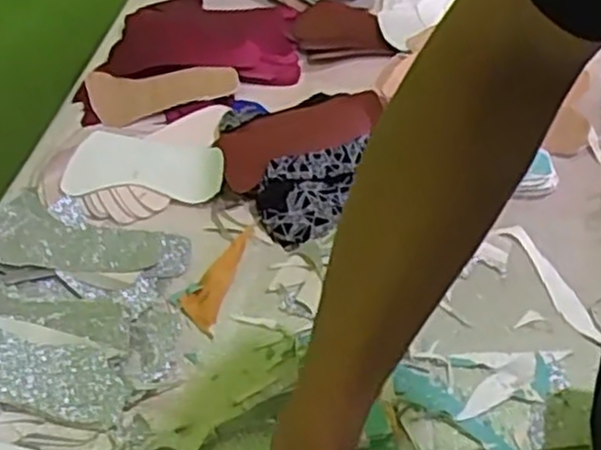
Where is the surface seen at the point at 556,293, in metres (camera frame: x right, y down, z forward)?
(0.231, 0.062, 0.686)

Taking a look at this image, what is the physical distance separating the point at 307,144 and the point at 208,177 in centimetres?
10.9

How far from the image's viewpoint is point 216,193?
0.730 meters

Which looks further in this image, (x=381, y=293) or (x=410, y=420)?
(x=410, y=420)

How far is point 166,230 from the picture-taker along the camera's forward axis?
718 mm

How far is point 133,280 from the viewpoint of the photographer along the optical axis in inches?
26.46

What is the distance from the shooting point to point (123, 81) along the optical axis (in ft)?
2.736

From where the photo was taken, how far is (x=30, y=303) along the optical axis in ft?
2.042

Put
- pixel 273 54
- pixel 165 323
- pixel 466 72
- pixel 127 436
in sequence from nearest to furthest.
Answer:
pixel 466 72
pixel 127 436
pixel 165 323
pixel 273 54

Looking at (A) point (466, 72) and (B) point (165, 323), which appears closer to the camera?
(A) point (466, 72)

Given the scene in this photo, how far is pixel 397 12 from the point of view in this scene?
941 mm

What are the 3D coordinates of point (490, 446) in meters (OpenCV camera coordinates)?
(0.147, 0.172, 0.588)

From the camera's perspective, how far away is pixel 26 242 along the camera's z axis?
0.679m

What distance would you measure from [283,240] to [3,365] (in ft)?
0.887

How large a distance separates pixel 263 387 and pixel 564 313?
27.7 cm

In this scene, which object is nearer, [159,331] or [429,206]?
[429,206]

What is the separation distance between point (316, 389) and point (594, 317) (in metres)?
0.366

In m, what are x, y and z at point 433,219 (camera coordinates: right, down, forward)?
(0.071, -0.003, 0.404)

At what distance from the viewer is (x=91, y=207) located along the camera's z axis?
72.1 centimetres

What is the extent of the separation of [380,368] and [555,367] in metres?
0.280

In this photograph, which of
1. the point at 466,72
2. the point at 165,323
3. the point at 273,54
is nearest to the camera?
the point at 466,72

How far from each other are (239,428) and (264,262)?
6.65 inches

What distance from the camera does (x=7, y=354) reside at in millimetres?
596
